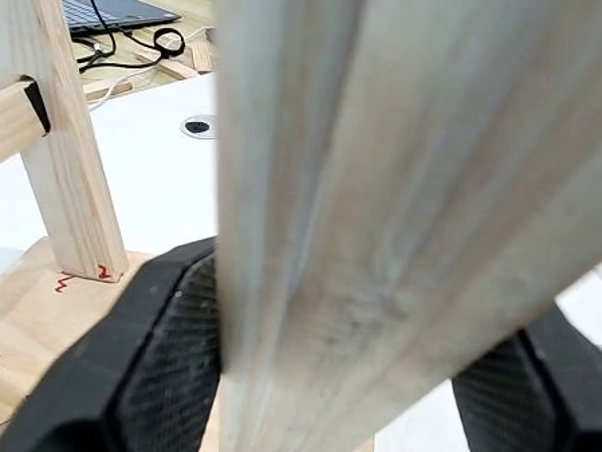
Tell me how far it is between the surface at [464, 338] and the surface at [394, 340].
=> roughly 0.01 meters
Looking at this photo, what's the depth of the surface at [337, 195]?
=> roughly 0.05 meters
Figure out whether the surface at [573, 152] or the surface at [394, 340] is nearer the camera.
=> the surface at [573, 152]
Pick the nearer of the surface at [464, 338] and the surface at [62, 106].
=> the surface at [464, 338]
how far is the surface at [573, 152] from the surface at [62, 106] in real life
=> roughly 0.22 meters
